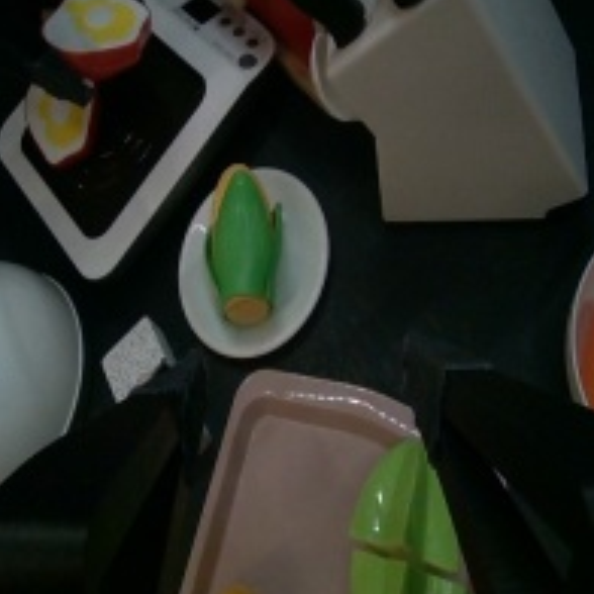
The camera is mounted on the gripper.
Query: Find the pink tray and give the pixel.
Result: (274, 468)
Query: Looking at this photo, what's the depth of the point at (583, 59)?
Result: 312 millimetres
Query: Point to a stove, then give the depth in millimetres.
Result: (168, 74), 356 millimetres
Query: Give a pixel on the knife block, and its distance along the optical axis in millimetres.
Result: (456, 59), 218 millimetres
